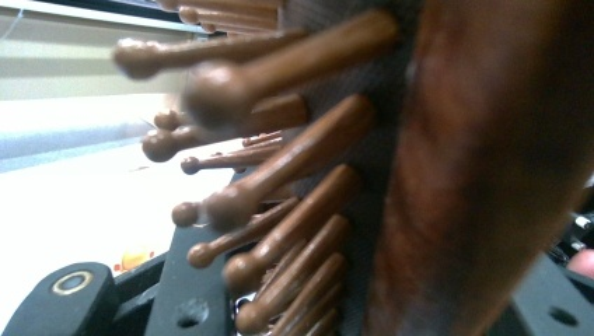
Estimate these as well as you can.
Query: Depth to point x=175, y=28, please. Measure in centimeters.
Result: Around 158.4 cm.
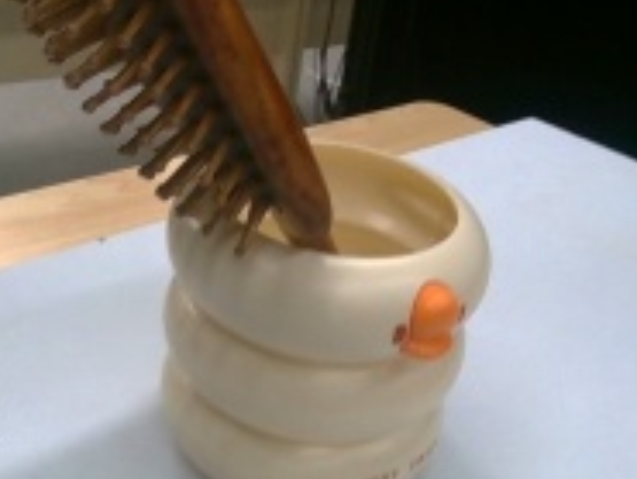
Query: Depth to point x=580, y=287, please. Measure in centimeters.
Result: Around 40.5 cm.
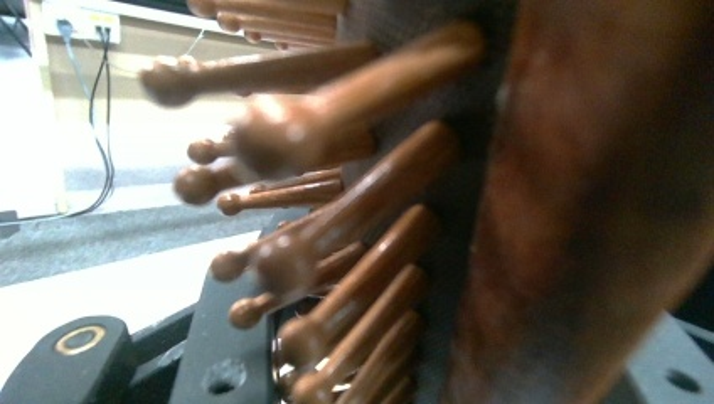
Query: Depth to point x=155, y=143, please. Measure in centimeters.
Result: Around 135.8 cm.
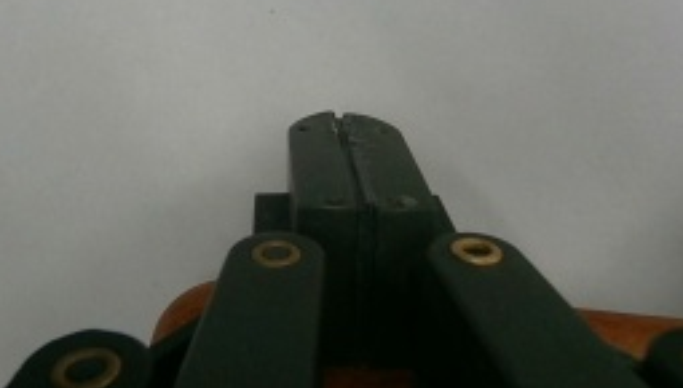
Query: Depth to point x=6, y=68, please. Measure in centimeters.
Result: Around 11.6 cm.
